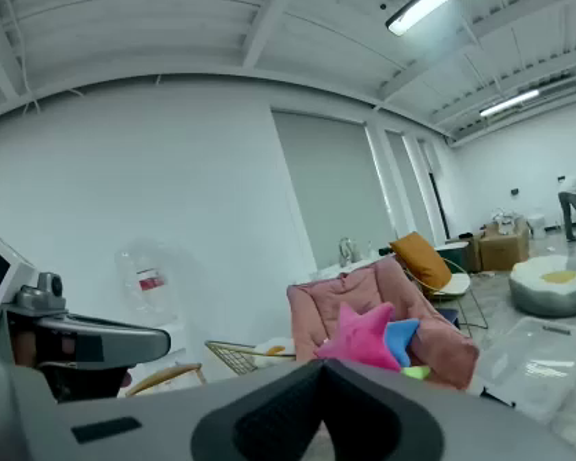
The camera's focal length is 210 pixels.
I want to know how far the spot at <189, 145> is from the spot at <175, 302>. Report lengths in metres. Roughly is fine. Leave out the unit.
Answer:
1.09
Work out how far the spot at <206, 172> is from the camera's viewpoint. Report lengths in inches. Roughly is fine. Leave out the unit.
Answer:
59
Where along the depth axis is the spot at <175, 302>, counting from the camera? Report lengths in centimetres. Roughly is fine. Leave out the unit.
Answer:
118
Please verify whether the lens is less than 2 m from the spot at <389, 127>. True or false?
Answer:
false
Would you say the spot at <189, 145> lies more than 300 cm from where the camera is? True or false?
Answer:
false
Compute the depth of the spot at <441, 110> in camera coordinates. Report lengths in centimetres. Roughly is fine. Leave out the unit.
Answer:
306
